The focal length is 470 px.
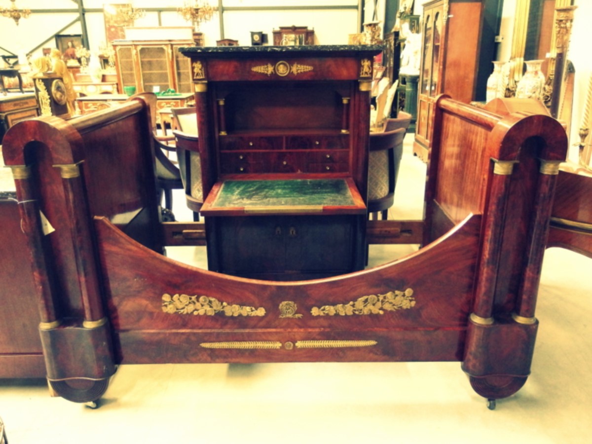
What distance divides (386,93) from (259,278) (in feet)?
7.35

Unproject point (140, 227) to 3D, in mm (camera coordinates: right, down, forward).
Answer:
(-690, 25, 2076)

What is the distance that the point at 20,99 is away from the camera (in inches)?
273

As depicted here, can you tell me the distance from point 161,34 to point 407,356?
36.5 feet

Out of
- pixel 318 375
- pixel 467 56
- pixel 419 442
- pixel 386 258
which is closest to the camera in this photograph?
pixel 419 442

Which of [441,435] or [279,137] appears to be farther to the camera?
[279,137]

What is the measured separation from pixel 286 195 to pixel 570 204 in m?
1.05

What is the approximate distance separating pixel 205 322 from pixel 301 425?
47 cm

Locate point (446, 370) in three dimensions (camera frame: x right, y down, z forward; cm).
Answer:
(59, 58, 182)

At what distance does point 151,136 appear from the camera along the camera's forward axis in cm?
223

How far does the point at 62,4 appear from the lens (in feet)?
40.9

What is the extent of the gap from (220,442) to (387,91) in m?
3.26

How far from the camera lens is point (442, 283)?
4.85ft

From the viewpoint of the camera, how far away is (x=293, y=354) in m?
1.54

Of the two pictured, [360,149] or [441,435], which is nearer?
[441,435]

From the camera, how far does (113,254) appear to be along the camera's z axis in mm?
1431

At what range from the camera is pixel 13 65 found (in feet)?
35.1

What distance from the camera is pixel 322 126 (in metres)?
2.43

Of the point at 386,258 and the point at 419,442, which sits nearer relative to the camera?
the point at 419,442

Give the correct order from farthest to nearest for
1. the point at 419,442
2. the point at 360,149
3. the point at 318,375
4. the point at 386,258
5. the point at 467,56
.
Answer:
the point at 467,56, the point at 386,258, the point at 360,149, the point at 318,375, the point at 419,442

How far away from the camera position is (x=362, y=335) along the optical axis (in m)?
1.53

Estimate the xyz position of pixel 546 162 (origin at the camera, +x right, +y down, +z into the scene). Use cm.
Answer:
(69, -17, 129)

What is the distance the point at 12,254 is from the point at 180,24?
12.3 meters
